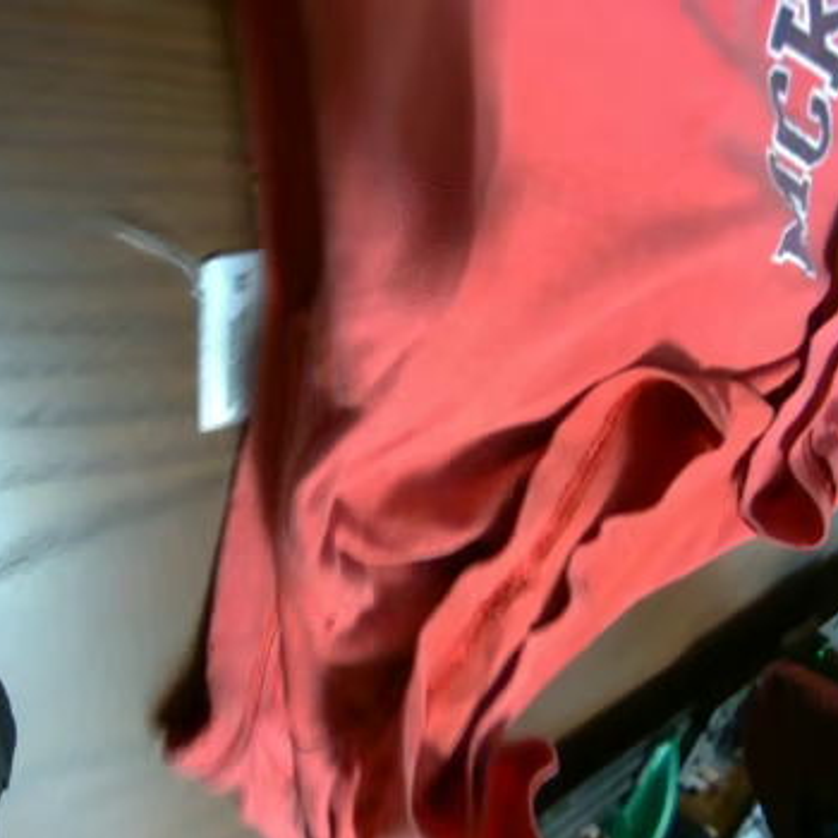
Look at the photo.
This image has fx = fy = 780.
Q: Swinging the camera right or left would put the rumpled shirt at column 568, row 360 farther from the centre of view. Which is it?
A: left
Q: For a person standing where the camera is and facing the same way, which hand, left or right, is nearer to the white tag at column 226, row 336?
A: left
